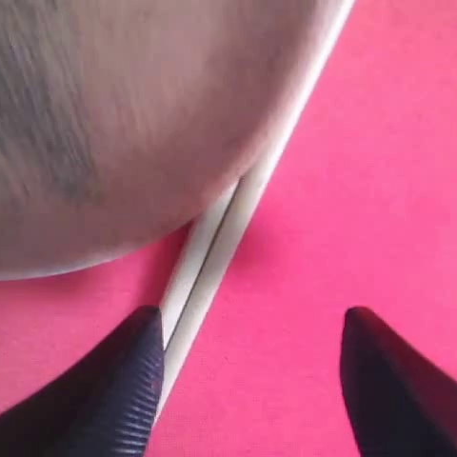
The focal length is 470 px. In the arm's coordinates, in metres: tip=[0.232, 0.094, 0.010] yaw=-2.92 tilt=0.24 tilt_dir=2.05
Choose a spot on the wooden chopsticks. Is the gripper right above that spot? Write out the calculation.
Wooden chopsticks: at (234, 214)
Going straight down, the gripper lands at: (251, 289)
Gap right in the image: about -0.005 m
Gap up in the image: about 0.026 m
Image right, in the arm's axes = (cos(yaw), sin(yaw)) = (cos(-2.92), sin(-2.92)) = (-0.976, -0.220)
Image up, in the arm's axes = (-sin(yaw), cos(yaw)) = (0.220, -0.976)
Move = gap right * image right + gap up * image up = -0.005 * (-0.976, -0.220) + 0.026 * (0.220, -0.976) = (0.011, -0.024) m
Target = tip + move = (0.232, 0.094) + (0.011, -0.024) = (0.243, 0.070) m
Length of the move = sqrt(0.011^2 + (-0.024)^2) = 0.026 m
Lined up (within 0.02 m)? 0.026 >= 0.02, so no
